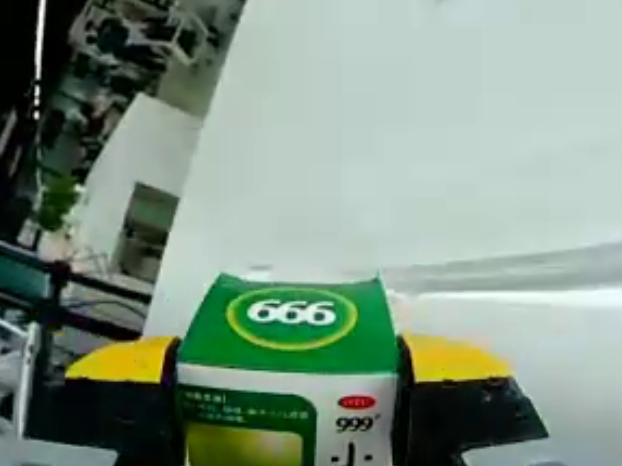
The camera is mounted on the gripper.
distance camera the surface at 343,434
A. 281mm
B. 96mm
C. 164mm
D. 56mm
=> B. 96mm
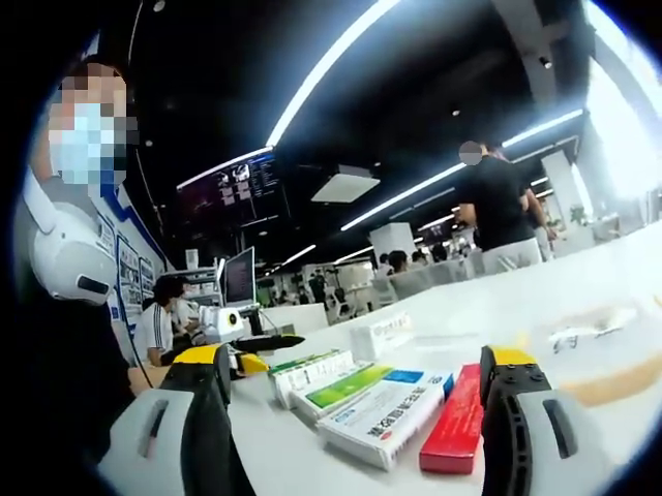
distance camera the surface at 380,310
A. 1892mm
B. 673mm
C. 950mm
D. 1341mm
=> C. 950mm
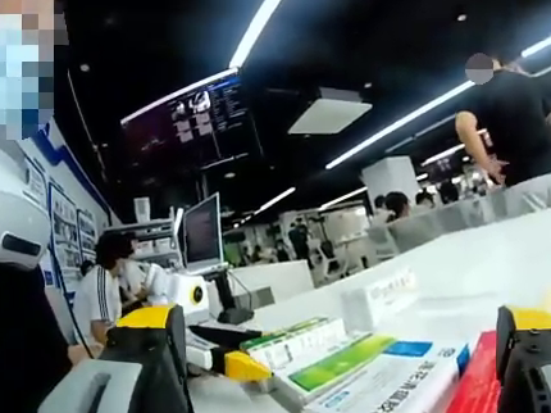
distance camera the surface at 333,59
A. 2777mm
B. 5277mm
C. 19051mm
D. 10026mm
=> A. 2777mm
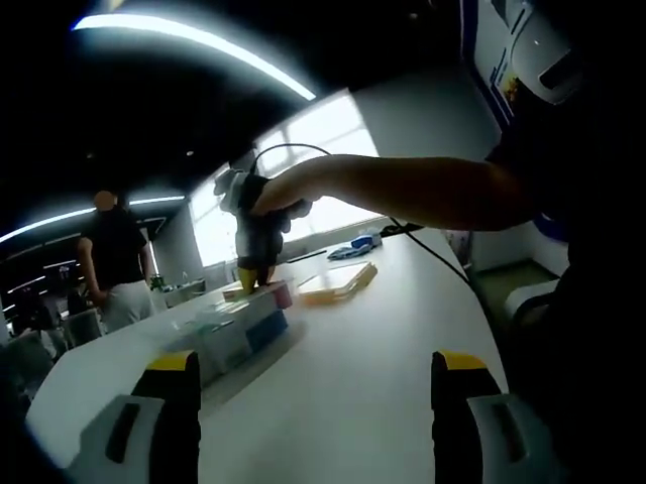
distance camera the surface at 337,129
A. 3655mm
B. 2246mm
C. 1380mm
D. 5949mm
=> B. 2246mm
